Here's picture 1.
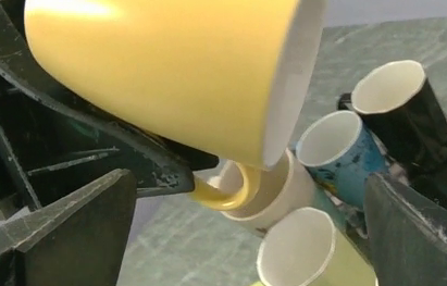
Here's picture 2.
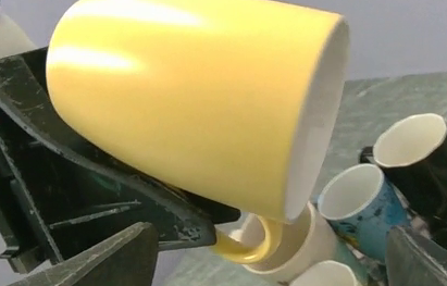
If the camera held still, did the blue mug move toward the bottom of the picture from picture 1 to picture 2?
yes
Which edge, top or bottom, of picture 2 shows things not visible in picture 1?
top
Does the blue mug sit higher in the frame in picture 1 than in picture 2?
yes
